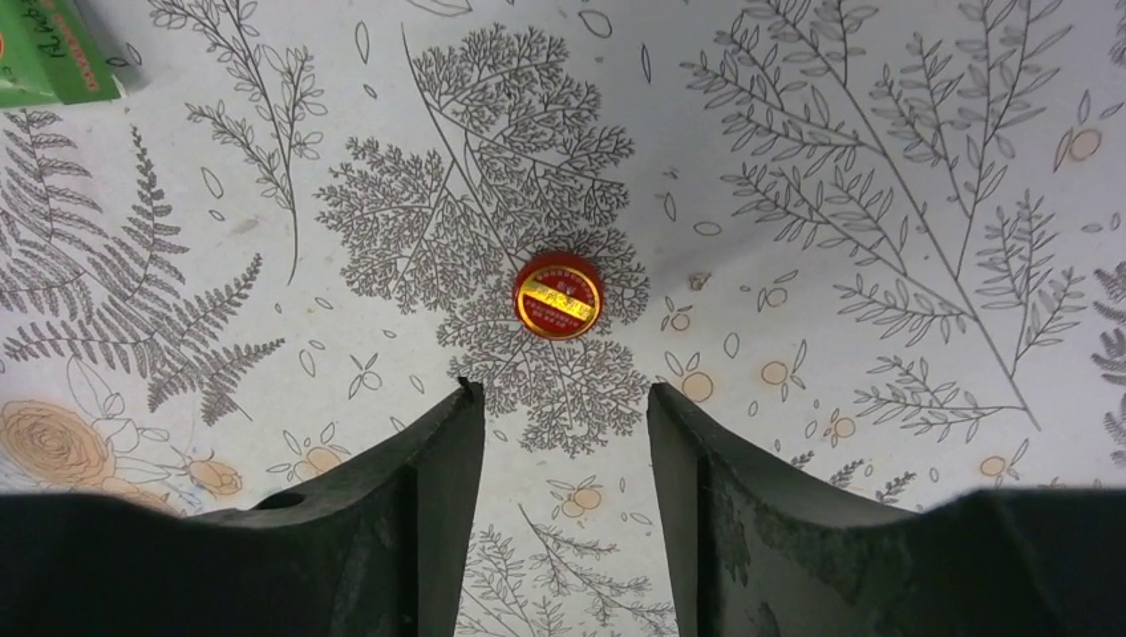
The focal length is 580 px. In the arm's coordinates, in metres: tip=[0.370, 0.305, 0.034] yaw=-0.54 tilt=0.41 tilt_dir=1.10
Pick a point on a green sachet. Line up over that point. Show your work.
Green sachet: at (52, 65)
Where the gripper would land: (569, 339)
Offset right in the picture ≈ -0.117 m
Offset up in the picture ≈ 0.078 m
Picture right, in the arm's axes = (cos(yaw), sin(yaw)) = (cos(-0.54), sin(-0.54)) = (0.858, -0.514)
Picture up, in the arm's axes = (-sin(yaw), cos(yaw)) = (0.514, 0.858)
Move = offset right * picture right + offset up * picture up = -0.117 * (0.858, -0.514) + 0.078 * (0.514, 0.858) = (-0.060, 0.127) m
New position = tip + move = (0.370, 0.305) + (-0.060, 0.127) = (0.310, 0.432) m
Length of the move = sqrt((-0.060)^2 + 0.127^2) = 0.140 m
Lined up already (within 0.02 m)? 0.140 >= 0.02, so no
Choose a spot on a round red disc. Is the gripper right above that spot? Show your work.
Round red disc: at (557, 291)
Where the gripper would land: (569, 339)
Offset right in the picture ≈ -0.003 m
Offset up in the picture ≈ 0.019 m
Picture right, in the arm's axes = (cos(yaw), sin(yaw)) = (cos(-0.54), sin(-0.54)) = (0.858, -0.514)
Picture up, in the arm's axes = (-sin(yaw), cos(yaw)) = (0.514, 0.858)
Move = offset right * picture right + offset up * picture up = -0.003 * (0.858, -0.514) + 0.019 * (0.514, 0.858) = (0.007, 0.018) m
New position = tip + move = (0.370, 0.305) + (0.007, 0.018) = (0.377, 0.323) m
Length of the move = sqrt(0.007^2 + 0.018^2) = 0.019 m
Lined up (within 0.02 m)? 0.019 < 0.02, so yes
